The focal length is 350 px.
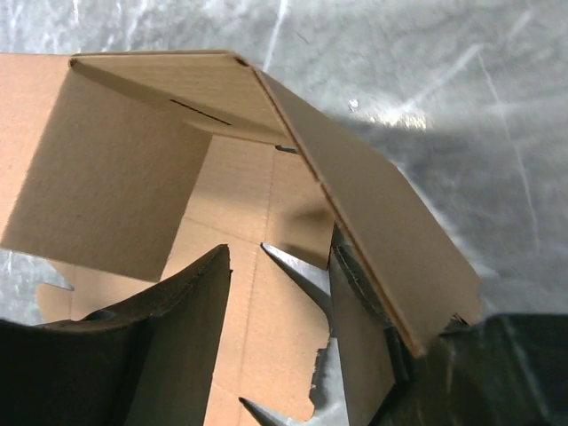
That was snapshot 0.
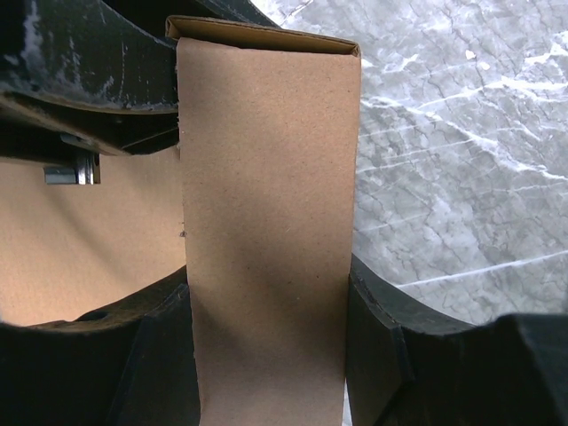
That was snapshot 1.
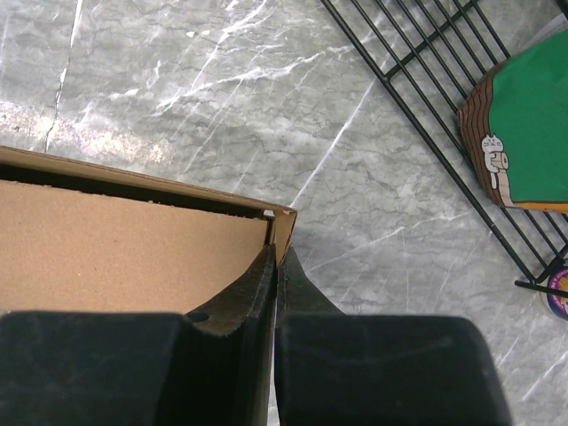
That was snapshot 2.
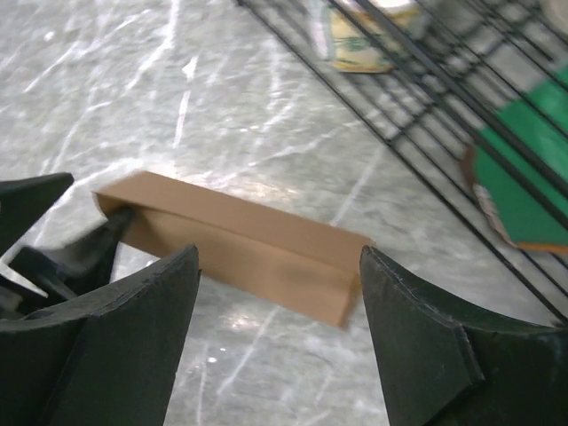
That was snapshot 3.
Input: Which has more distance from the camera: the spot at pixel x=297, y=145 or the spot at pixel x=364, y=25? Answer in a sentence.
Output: Of the spot at pixel x=364, y=25 and the spot at pixel x=297, y=145, the one sitting further away is the spot at pixel x=297, y=145.
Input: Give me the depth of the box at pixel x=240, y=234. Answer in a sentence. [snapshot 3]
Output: The box at pixel x=240, y=234 sits 23.4 centimeters from the camera.
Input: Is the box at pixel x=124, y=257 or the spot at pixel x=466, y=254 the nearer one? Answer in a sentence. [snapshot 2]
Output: For the box at pixel x=124, y=257 versus the spot at pixel x=466, y=254, closer to the camera is the box at pixel x=124, y=257.
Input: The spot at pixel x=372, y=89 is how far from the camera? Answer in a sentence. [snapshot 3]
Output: The spot at pixel x=372, y=89 is at a depth of 32.9 centimeters.
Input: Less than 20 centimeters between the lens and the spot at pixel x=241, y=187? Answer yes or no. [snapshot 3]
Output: No.
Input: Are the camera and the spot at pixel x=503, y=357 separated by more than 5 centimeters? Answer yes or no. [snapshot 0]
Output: No.
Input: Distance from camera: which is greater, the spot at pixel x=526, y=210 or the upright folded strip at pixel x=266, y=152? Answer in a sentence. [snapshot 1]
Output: Checking the spot at pixel x=526, y=210 against the upright folded strip at pixel x=266, y=152, the farther from the camera turns out to be the spot at pixel x=526, y=210.
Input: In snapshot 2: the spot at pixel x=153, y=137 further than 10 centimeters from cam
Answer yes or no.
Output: Yes.
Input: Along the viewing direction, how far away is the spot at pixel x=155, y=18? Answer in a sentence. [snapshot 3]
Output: Measured from the camera, the spot at pixel x=155, y=18 is 37.0 centimeters away.
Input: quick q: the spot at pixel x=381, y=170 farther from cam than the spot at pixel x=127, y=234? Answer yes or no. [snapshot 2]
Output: Yes.
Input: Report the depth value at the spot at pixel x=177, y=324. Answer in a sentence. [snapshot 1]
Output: The spot at pixel x=177, y=324 sits 9.2 centimeters from the camera.
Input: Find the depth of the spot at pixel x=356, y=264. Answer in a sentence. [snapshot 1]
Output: The distance from the camera to the spot at pixel x=356, y=264 is 11.8 centimeters.
